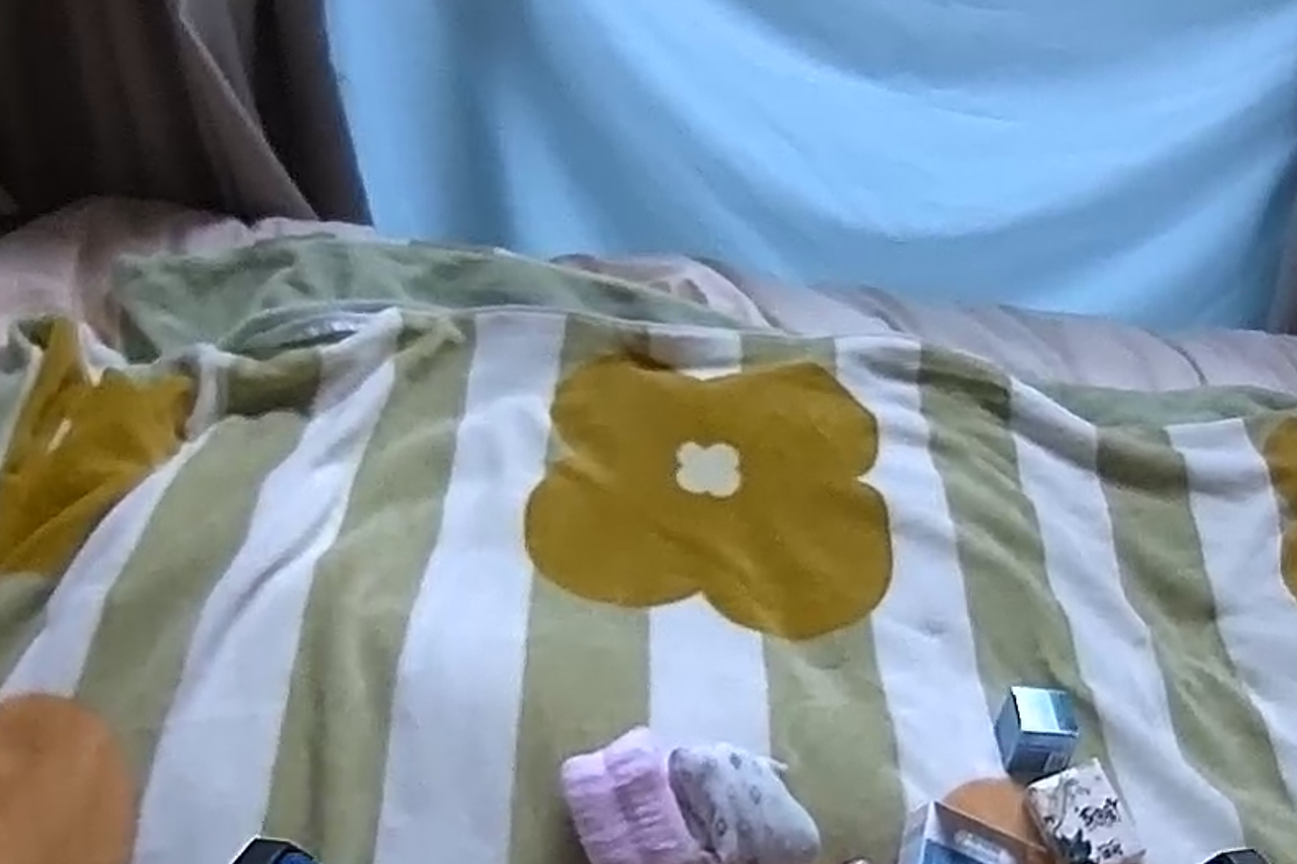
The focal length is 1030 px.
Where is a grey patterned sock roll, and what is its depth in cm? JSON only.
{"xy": [746, 807], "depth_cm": 49.5}
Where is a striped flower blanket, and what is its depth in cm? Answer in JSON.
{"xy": [463, 746], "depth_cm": 51.9}
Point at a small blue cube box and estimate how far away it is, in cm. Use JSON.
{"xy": [1038, 733], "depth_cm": 55.7}
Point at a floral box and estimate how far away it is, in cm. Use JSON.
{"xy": [1087, 823], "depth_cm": 52.4}
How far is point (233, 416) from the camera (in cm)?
66.2
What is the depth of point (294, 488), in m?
0.60
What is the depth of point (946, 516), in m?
0.70
